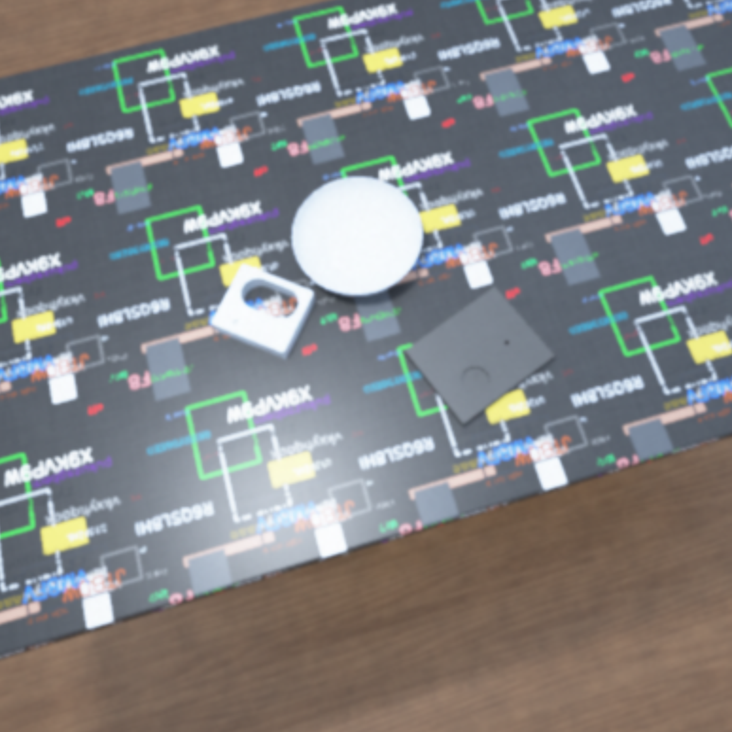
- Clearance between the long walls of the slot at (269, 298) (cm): 3.3
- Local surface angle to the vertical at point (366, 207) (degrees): 57
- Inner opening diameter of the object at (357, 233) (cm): 12.1
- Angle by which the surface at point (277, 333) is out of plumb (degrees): 89
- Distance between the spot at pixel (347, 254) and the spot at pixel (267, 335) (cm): 11.8
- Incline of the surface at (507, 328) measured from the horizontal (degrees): 0
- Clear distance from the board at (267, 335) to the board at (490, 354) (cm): 10.1
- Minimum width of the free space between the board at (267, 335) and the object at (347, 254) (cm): 1.0
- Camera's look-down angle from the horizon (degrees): 72
